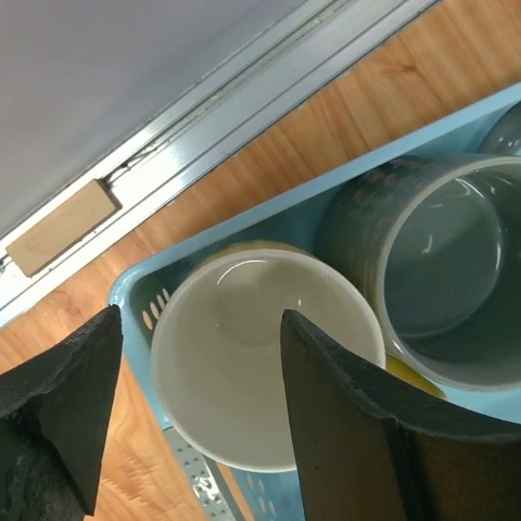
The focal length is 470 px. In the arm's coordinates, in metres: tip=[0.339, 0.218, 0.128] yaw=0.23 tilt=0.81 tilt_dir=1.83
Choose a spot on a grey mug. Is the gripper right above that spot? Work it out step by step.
Grey mug: pixel (469, 238)
Spot straight below the gripper: (202, 303)
Gap right in the picture ~ 0.140 m
Gap up in the picture ~ 0.025 m
Picture right, in the arm's axes = (cos(yaw), sin(yaw)) = (cos(0.23), sin(0.23)) = (0.974, 0.228)
Picture up, in the arm's axes = (-sin(yaw), cos(yaw)) = (-0.228, 0.974)
Move = gap right * picture right + gap up * picture up = 0.140 * (0.974, 0.228) + 0.025 * (-0.228, 0.974) = (0.131, 0.056) m
Goal = tip + move = (0.339, 0.218) + (0.131, 0.056) = (0.470, 0.274) m
Distance to move = sqrt(0.131**2 + 0.056**2) = 0.142 m
Lined up (within 0.02 m)? 0.142 >= 0.02, so no
